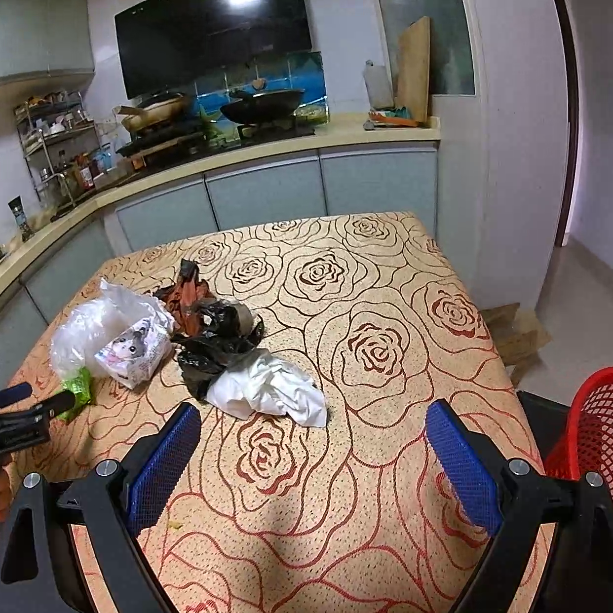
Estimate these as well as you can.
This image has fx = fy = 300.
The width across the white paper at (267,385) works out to 44 millimetres.
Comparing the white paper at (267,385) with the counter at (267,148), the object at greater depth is the counter.
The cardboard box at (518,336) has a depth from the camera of 786 millimetres.
